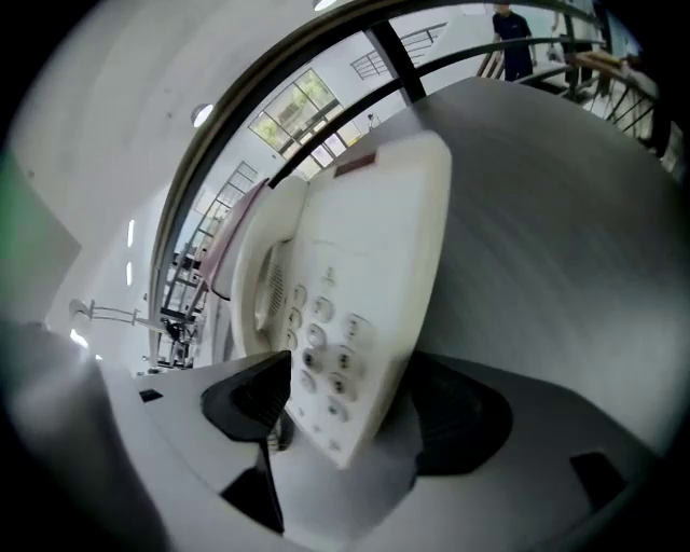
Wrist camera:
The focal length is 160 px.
Tell me how far into the scene the spot at (479,224) sits, measured from the camera. In centimeters, please. Answer in a sentence.
Answer: Looking through the camera, the spot at (479,224) is about 11.1 cm away.
How much distance separates the camera from the telephone at (357,268), in centimeters? Answer in a sentence.
Answer: The telephone at (357,268) is at a depth of 8.1 cm.
Looking at this photo, what's the depth of the spot at (377,291), in centimeters? Answer in a sentence.
Answer: The camera is separated from the spot at (377,291) by 7.3 cm.
Measure how far the spot at (251,137) and the telephone at (357,268) are from each other. In centimeters, please. Answer in a sentence.
Answer: The vector from the spot at (251,137) to the telephone at (357,268) has a length of 695.9 cm.
Please report the distance between the lens and the spot at (364,350). In centimeters, please. Answer in a sentence.
Answer: The spot at (364,350) is at a depth of 7.4 cm.
how far between the spot at (336,292) and the spot at (377,291)
In centimeters, please. Answer in a sentence.
Answer: As the crow flies, the spot at (336,292) to the spot at (377,291) is 2.4 cm.
